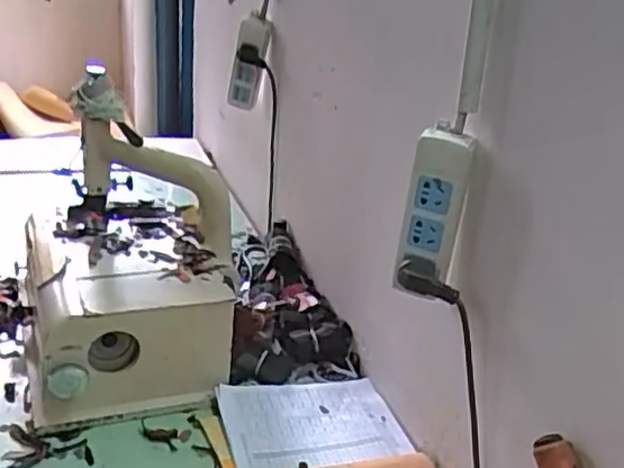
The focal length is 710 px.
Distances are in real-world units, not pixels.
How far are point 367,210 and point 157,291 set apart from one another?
48.7 cm

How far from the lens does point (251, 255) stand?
3.989 feet

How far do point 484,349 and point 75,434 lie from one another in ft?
1.534

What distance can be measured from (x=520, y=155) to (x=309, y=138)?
617mm

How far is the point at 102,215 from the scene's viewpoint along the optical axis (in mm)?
1005

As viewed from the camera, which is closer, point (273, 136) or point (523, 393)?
point (523, 393)

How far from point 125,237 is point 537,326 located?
566mm

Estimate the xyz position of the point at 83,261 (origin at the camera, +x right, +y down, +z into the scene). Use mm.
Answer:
(-291, 35, 898)

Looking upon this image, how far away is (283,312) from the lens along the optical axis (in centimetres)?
102.3

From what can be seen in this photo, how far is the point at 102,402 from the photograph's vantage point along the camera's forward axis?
2.782ft

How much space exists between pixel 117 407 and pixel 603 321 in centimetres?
55.8

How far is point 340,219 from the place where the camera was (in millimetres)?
1306

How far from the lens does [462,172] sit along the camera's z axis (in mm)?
645

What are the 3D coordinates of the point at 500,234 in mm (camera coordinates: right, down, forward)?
(173, 0, 653)

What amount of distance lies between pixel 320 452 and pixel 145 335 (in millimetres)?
244

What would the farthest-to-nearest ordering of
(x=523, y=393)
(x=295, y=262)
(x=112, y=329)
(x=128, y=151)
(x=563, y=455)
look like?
(x=295, y=262)
(x=128, y=151)
(x=112, y=329)
(x=523, y=393)
(x=563, y=455)

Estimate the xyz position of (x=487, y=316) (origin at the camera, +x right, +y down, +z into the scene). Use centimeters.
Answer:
(16.6, 7.8, 67.2)

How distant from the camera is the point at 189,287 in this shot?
0.868 m

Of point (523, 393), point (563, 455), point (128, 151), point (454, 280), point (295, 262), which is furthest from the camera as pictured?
point (295, 262)

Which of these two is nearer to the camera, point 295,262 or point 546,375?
point 546,375

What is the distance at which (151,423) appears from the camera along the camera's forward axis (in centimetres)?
83.5

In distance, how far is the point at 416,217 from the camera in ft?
2.275

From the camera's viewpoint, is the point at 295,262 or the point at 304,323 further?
the point at 295,262
